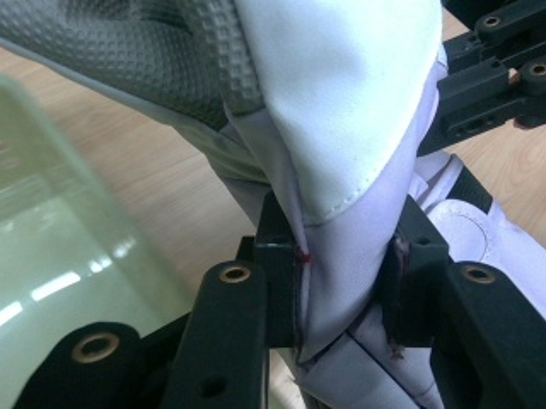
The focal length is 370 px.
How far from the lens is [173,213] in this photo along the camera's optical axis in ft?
0.917

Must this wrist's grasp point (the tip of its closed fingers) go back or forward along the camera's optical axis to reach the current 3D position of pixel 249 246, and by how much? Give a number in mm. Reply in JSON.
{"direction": "back", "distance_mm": 24}

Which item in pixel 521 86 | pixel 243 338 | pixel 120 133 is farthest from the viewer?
pixel 120 133

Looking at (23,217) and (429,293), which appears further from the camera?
(23,217)

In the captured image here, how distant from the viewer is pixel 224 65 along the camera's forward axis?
0.062 m

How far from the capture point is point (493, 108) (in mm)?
117

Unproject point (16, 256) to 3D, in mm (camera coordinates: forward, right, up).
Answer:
(241, -159, -32)

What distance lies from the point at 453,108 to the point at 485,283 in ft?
0.247

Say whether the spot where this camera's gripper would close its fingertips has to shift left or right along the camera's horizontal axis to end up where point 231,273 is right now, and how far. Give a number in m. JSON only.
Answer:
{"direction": "left", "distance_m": 0.026}

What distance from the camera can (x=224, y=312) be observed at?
2.46 inches

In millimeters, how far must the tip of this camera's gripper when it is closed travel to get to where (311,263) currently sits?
36

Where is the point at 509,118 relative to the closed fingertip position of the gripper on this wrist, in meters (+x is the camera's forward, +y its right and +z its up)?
(0.006, 0.061, 0.037)

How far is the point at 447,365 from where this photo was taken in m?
0.068

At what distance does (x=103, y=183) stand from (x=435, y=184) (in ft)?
0.774

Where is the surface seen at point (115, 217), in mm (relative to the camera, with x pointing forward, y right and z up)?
(205, -84, -7)

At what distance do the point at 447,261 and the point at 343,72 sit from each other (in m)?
0.044

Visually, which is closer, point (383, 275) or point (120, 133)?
point (383, 275)

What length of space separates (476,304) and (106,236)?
237 millimetres

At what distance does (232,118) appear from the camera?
0.069 meters

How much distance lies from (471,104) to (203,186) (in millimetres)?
215

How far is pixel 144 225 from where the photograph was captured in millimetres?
270

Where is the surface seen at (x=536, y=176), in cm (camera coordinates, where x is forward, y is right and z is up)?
(40.0, 30.2, 3.2)

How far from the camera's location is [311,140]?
6.4 cm

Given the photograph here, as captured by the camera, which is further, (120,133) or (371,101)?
(120,133)

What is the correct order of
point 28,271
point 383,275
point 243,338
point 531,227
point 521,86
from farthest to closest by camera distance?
point 531,227
point 28,271
point 521,86
point 383,275
point 243,338

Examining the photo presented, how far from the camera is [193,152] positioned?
12.12 inches

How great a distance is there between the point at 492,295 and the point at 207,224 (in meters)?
0.237
